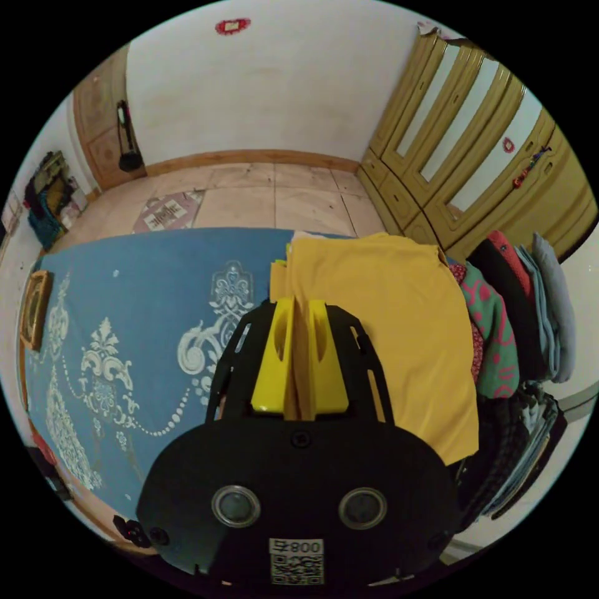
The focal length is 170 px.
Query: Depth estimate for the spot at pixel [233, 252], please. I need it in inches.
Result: approximately 20.6 in
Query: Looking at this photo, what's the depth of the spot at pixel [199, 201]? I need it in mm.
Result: approximately 1524 mm
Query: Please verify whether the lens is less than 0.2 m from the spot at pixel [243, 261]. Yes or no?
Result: no
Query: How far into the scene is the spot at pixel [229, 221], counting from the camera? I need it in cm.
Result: approximately 145.1 cm
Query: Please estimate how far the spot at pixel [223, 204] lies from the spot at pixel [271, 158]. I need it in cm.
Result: approximately 112.1 cm
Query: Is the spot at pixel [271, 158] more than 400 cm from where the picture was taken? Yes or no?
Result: no
